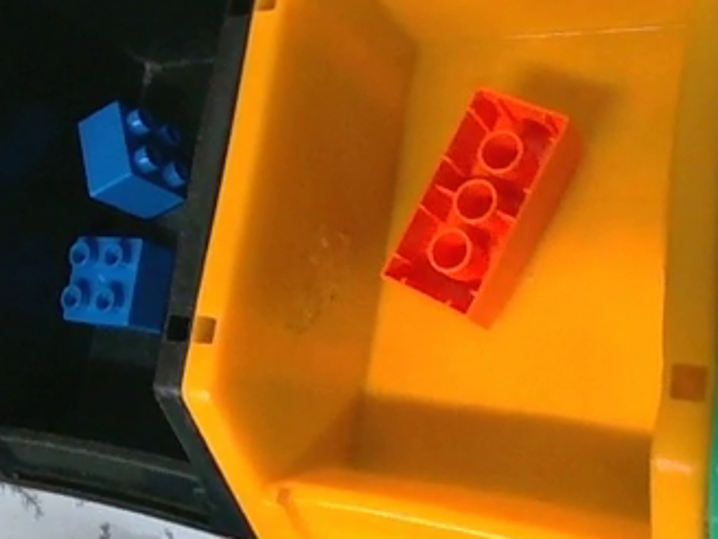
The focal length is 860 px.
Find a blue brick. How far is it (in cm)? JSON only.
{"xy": [134, 165], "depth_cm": 30.0}
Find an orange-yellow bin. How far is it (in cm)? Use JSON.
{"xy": [517, 459], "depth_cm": 24.6}
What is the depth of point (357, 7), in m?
0.252
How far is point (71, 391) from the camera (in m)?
0.322
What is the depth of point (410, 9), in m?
0.265
